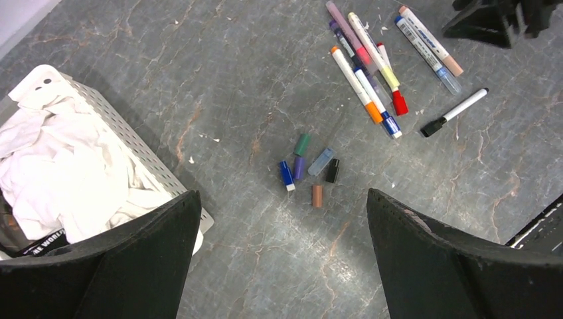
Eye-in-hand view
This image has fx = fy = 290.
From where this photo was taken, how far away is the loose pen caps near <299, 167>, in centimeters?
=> I'd say 39.6 cm.
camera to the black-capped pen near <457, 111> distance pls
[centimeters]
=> It's about 38.6 cm away.
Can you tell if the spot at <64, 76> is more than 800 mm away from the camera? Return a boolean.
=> False
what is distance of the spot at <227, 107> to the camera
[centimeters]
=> 41.4 cm from the camera.
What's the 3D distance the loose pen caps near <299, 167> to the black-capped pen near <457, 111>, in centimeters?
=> Around 22.9 cm.
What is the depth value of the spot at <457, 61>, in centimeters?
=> It's roughly 39.6 cm from the lens.
